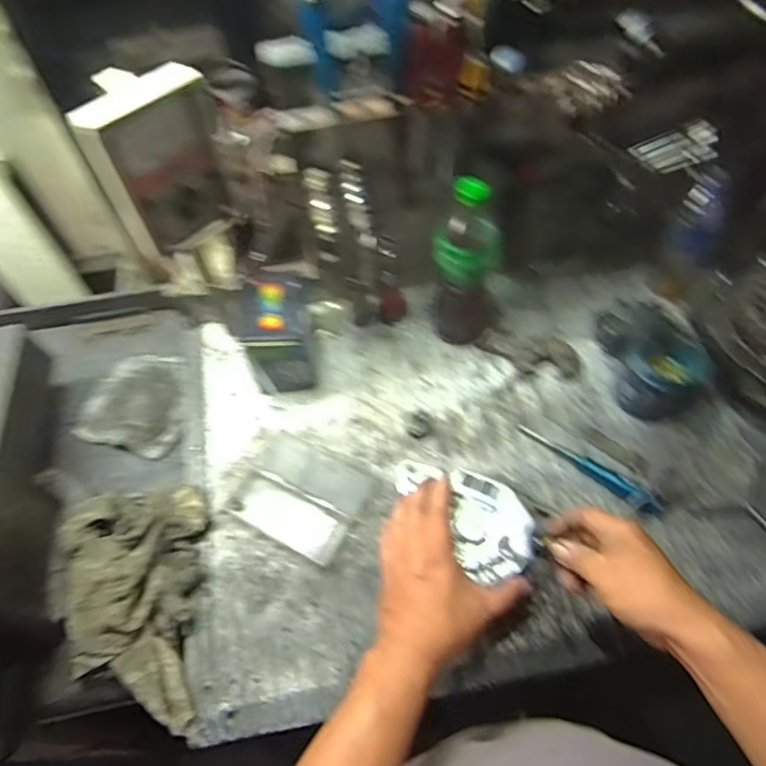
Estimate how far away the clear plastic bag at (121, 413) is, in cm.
87.1
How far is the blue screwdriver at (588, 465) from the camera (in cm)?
74.1
